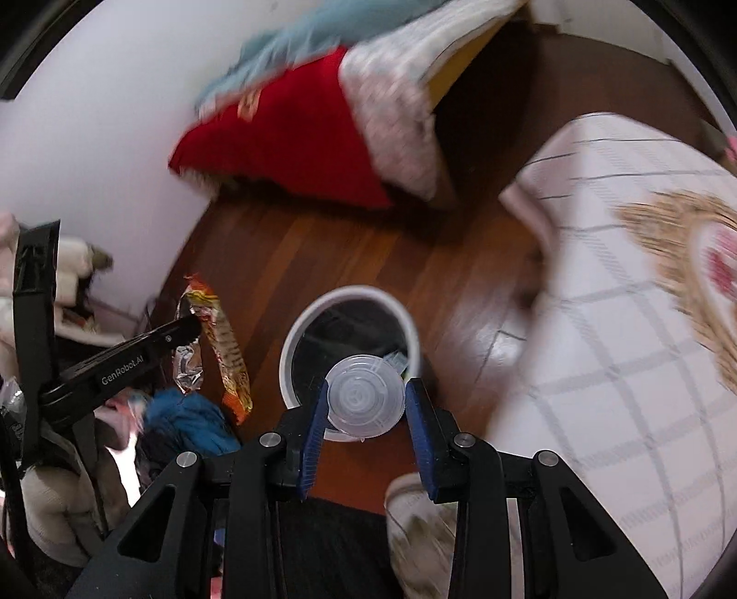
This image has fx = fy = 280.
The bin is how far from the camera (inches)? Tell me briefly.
About 18.8 inches.

